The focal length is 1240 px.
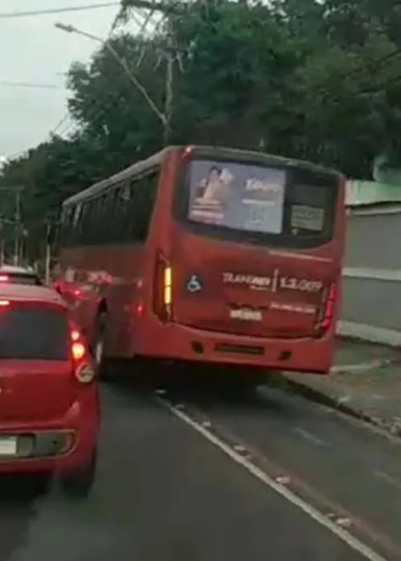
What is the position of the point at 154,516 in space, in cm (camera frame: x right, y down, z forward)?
(-32, 163, 852)

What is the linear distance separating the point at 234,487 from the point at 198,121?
30.6 meters

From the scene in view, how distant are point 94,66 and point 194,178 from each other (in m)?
40.6

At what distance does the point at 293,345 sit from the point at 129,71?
83.6ft

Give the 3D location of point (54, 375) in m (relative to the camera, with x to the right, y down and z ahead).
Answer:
(-1.02, 0.66, 8.65)

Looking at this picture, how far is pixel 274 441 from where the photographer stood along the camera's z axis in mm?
12891

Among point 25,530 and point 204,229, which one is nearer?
point 25,530

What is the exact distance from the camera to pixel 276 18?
140 ft

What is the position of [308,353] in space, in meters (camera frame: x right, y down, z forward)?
(1.37, 0.92, 15.69)

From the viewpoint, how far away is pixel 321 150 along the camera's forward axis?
35.7m

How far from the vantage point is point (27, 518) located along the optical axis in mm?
8312

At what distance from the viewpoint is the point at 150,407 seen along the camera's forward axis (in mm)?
15344

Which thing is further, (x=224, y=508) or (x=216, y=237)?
(x=216, y=237)

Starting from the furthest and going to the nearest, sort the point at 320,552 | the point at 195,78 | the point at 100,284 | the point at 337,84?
the point at 195,78 → the point at 337,84 → the point at 100,284 → the point at 320,552

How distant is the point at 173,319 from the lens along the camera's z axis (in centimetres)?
1535

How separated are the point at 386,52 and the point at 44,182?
87.6 feet

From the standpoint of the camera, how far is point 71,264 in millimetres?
24266

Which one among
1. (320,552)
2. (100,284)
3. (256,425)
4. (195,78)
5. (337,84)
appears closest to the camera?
(320,552)

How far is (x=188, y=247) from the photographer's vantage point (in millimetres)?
15289

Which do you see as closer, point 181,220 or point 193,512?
point 193,512

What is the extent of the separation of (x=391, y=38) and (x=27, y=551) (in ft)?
95.1

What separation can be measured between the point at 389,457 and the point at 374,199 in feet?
70.0

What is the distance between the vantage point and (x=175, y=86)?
135ft
